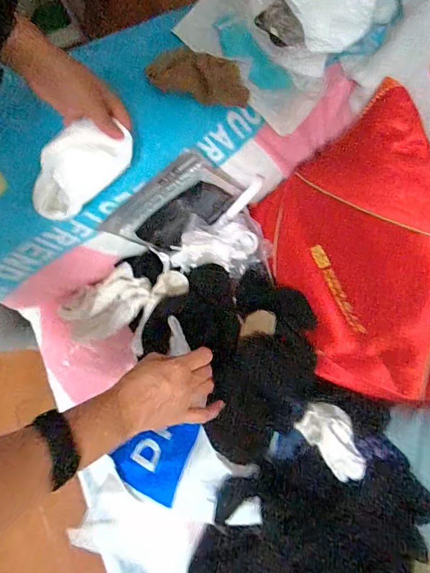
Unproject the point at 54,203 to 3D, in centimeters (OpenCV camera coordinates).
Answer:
(-19.2, -10.5, 44.9)

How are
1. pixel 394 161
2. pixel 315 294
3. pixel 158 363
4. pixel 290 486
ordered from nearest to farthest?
1. pixel 394 161
2. pixel 158 363
3. pixel 315 294
4. pixel 290 486

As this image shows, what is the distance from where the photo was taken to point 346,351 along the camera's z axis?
53.0cm

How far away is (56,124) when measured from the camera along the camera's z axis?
41.8 cm

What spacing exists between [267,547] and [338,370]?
0.255 metres

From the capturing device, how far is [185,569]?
62.4 cm

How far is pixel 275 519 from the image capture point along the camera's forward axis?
0.604m

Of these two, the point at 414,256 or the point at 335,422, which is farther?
the point at 335,422

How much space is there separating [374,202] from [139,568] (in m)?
0.608

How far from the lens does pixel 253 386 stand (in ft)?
2.006

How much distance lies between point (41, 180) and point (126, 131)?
0.114 metres

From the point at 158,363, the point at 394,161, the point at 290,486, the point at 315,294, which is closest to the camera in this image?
the point at 394,161

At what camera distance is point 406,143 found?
1.191ft

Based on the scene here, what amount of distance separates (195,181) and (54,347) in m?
0.357

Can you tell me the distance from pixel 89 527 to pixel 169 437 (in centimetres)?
19.8

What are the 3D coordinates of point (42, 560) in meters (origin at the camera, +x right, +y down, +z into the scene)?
(-0.454, 0.693, 1.217)

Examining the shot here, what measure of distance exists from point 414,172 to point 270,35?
0.745 feet

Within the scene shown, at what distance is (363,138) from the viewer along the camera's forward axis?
40.5cm

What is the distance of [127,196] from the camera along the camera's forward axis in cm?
49.2

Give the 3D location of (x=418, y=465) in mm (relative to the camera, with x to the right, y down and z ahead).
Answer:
(264, 219, 536)

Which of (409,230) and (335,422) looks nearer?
(409,230)

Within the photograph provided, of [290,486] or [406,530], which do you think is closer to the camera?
[406,530]

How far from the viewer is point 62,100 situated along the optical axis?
395mm
